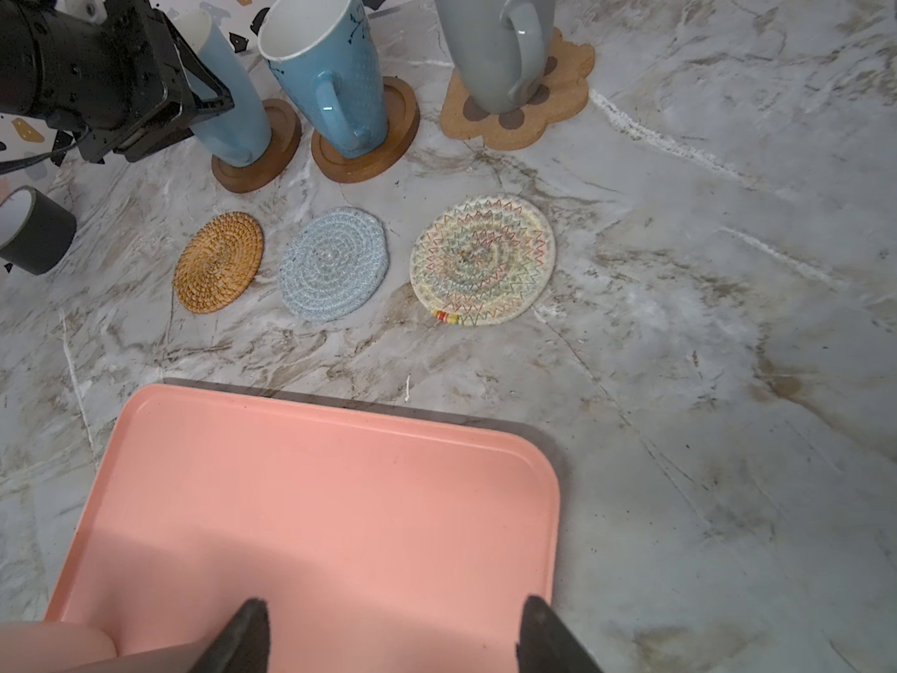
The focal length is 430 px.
Depth-wise, along the approach, the grey-beige mug located at (x=497, y=33) lies in front of the fingers by 284 mm.
In its own frame, the gripper should go toward the grey-beige mug located at (x=497, y=33) by 73 mm right and 150 mm up.
The brown wooden coaster located at (x=345, y=170) lies ahead of the gripper tips, along the gripper axis, by 372 mm.
The TCP must translate sideways to align with the brown wooden coaster located at (x=345, y=170), by 39 mm left.
Relative to the end effector, the rattan coaster located at (x=222, y=255) falls on the left.
The remaining forward travel before the fingers are even with the rattan coaster located at (x=222, y=255) is 371 mm.
